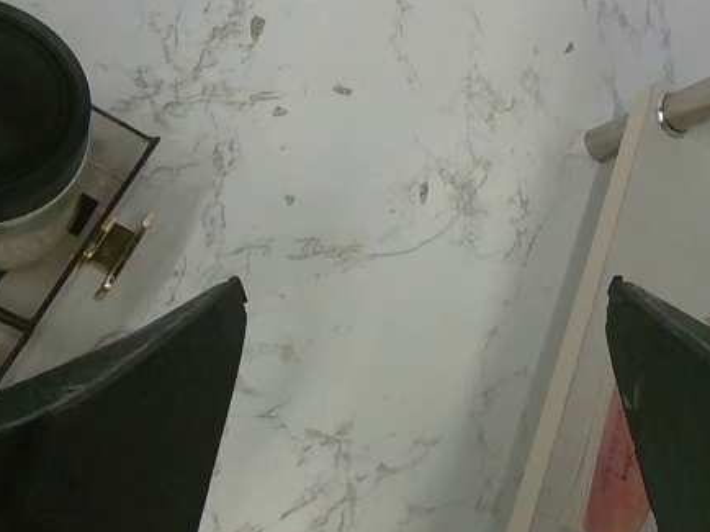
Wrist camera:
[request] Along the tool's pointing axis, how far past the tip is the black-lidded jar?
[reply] 5.7 cm or so.
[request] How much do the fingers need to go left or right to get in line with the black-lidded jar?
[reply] Roughly 11.6 cm to the left.
